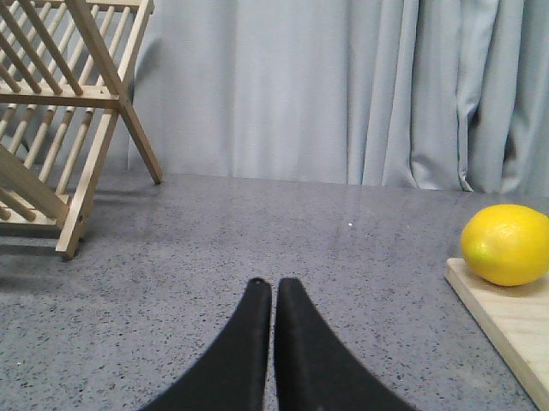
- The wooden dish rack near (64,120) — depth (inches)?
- 19.1 inches
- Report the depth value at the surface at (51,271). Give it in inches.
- 14.8 inches
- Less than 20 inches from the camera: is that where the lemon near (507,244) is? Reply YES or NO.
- YES
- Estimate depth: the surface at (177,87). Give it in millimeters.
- 684 millimeters
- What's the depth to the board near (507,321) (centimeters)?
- 29.9 centimeters
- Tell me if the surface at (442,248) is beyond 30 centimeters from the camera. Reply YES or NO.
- YES
